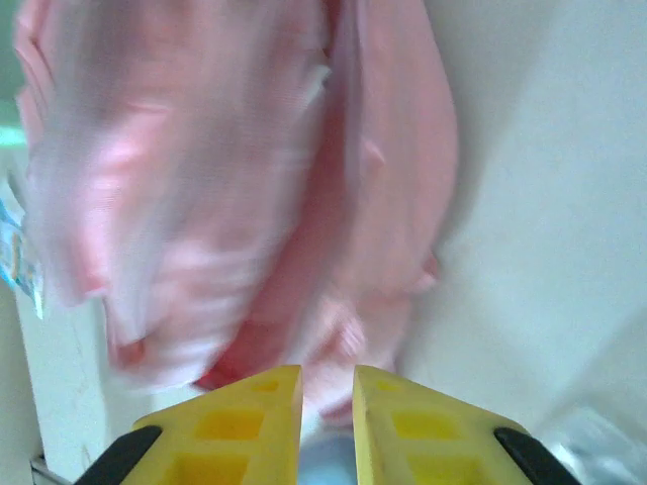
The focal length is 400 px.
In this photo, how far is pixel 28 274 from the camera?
54.1cm

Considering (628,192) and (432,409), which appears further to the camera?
(628,192)

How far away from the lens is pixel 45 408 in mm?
587

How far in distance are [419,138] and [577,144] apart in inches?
2.66

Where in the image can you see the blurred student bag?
(233, 202)

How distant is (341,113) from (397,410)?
0.126 metres

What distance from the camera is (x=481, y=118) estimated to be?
0.189m

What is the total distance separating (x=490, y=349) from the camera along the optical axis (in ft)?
0.651

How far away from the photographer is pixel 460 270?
8.01 inches

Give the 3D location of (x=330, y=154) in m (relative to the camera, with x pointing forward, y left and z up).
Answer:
(0.170, -0.004, 0.038)

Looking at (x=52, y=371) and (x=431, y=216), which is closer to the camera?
(x=431, y=216)

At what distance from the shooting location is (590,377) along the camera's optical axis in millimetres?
174

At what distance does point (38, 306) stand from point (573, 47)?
64.9 centimetres

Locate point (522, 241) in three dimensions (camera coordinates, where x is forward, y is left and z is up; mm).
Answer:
(185, -94, 0)

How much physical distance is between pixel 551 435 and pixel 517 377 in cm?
2.8

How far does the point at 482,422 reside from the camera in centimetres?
6.6

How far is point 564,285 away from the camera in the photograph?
0.176m

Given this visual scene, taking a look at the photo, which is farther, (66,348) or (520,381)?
(66,348)
